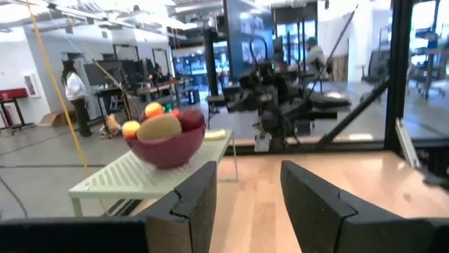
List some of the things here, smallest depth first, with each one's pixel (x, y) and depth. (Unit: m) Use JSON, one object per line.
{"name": "purple bowl", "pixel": [175, 152], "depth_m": 0.368}
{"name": "orange fruit", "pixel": [130, 128], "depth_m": 0.371}
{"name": "red apple", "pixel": [190, 119], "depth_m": 0.391}
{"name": "orange fruit", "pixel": [153, 109], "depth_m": 0.405}
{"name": "large black monitor", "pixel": [95, 76], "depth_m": 4.114}
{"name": "large black monitor", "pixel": [132, 69], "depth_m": 4.599}
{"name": "red box", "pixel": [17, 93], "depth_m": 4.680}

